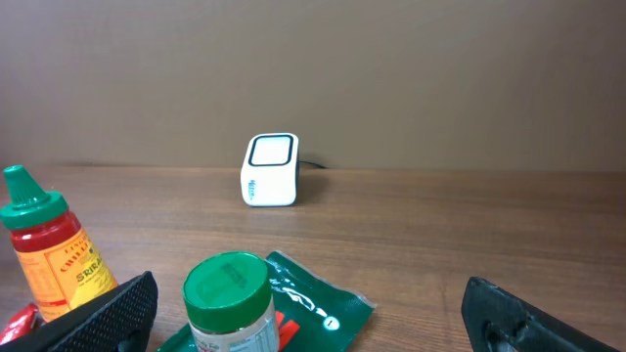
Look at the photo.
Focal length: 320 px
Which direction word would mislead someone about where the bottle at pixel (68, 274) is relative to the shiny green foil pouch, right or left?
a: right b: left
a
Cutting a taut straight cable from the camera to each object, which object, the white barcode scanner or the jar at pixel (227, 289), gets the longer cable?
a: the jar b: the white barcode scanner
b
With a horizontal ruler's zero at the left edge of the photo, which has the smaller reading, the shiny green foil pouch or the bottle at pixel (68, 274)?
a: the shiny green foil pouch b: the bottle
b
